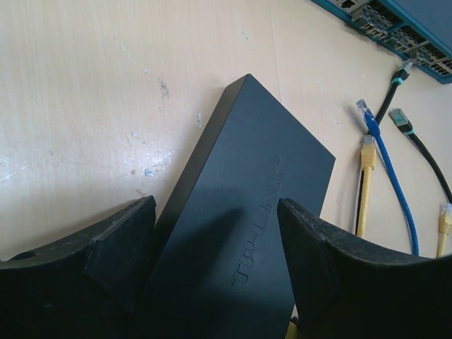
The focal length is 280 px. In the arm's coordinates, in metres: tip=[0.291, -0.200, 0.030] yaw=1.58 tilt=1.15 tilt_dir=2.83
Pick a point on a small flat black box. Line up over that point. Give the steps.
Small flat black box: at (240, 212)
Going straight down, the gripper lands at: (217, 203)
Offset right in the image: about 0.013 m
Offset up in the image: about -0.005 m
Image right, in the arm's axes = (cos(yaw), sin(yaw)) = (cos(1.58), sin(1.58)) = (-0.009, 1.000)
Image up, in the arm's axes = (-sin(yaw), cos(yaw)) = (-1.000, -0.009)
Move = offset right * image right + offset up * image up = 0.013 * (-0.009, 1.000) + (-0.005) * (-1.000, -0.009) = (0.005, 0.013) m
New position = tip + move = (0.291, -0.200) + (0.005, 0.013) = (0.296, -0.187) m
Length of the move = sqrt(0.005^2 + 0.013^2) = 0.014 m
Already lined up (within 0.02 m)? 0.014 < 0.02, so yes
